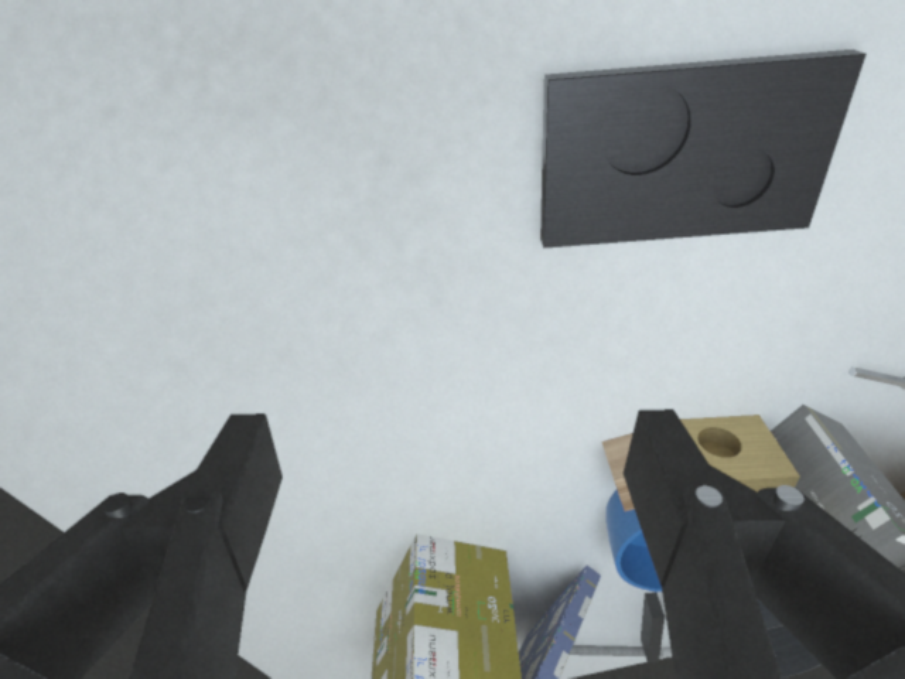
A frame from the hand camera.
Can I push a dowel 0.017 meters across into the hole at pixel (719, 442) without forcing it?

Yes

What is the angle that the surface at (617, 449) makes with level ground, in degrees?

Approx. 90°

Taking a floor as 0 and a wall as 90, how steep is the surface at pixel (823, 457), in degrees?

Approx. 90°

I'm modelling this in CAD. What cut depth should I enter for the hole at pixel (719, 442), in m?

Approx. 0.014 meters

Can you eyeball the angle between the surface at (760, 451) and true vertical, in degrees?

Approx. 0°

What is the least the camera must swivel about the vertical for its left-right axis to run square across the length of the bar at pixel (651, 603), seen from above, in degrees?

Approx. 7°

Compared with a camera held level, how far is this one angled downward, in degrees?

Approx. 53°

